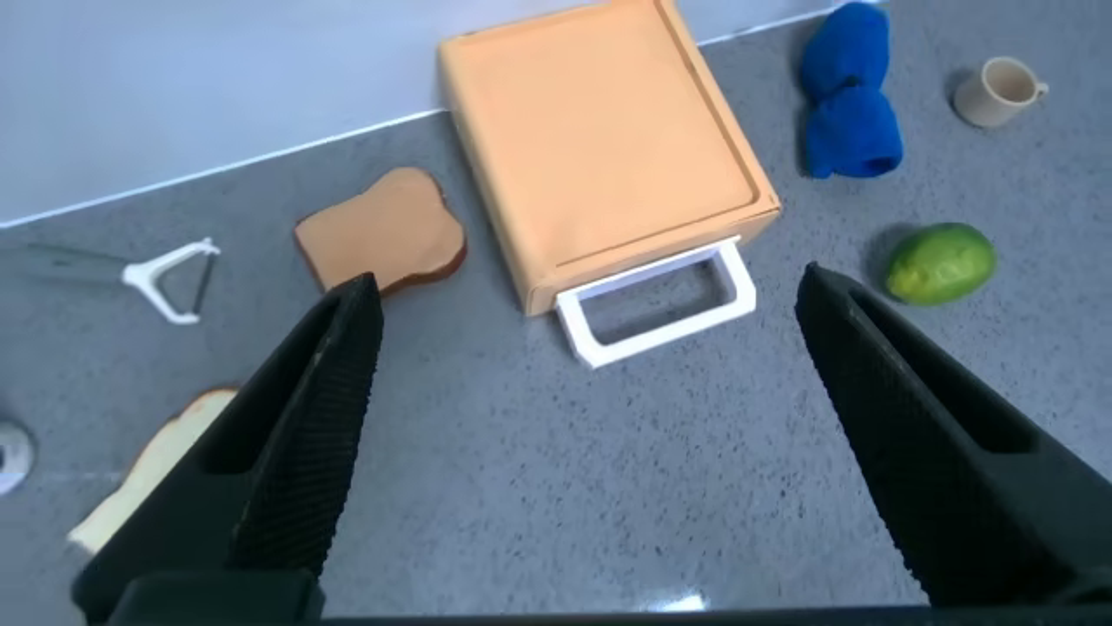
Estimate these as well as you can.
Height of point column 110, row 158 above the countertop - 0.040 m
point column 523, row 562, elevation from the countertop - 0.000 m
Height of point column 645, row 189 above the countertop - 0.076 m
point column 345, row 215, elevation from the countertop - 0.023 m
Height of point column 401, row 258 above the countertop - 0.023 m
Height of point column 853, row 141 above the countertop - 0.044 m
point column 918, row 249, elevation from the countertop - 0.048 m
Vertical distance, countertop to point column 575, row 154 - 0.077 m
